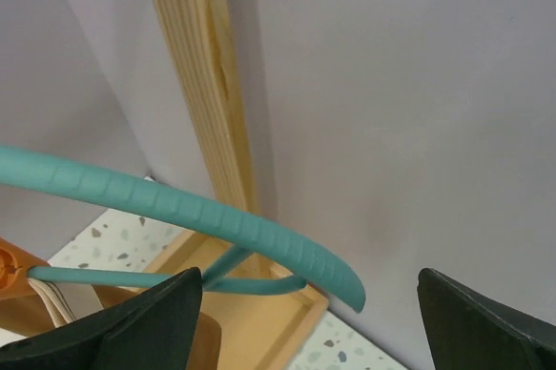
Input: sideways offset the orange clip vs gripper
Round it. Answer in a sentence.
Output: That's 0.13 m to the left.
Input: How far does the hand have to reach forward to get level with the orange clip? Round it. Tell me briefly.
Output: Looks like 0.01 m.
